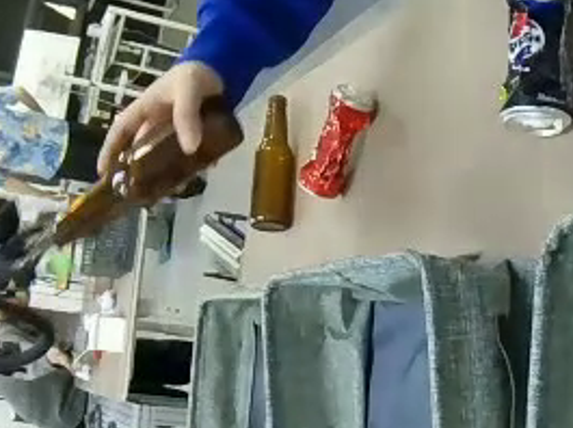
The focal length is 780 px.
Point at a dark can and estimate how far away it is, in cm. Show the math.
Location: (541, 87)
Opposite edges: (509, 48), (567, 48)
Apparent span = 567 - 509 = 58 px
Physical span ≈ 4.4 cm
Depth = focal length · physical span / apparent span = 780 · 4.4 / 58 = 59.2 cm
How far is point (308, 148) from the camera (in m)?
1.02
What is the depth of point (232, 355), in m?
1.08
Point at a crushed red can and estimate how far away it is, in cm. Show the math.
Location: (349, 119)
Opposite edges: (316, 195), (358, 91)
Apparent span = √((358 - 316)² + (195 - 91)²) = 112 px
Physical span ≈ 12.9 cm
Depth = focal length · physical span / apparent span = 780 · 12.9 / 112 = 89.8 cm
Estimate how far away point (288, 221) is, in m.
1.03
